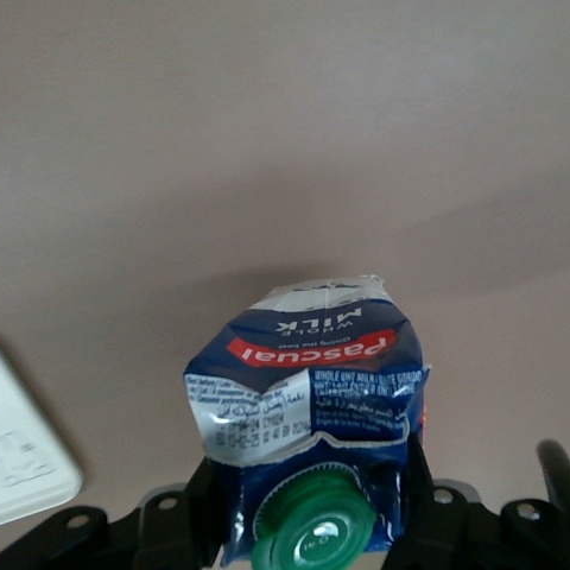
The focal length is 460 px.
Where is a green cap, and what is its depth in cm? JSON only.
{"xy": [314, 525], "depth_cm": 12.4}
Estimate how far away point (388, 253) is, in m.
0.44
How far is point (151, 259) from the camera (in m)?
0.44
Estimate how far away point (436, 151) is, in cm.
41.3
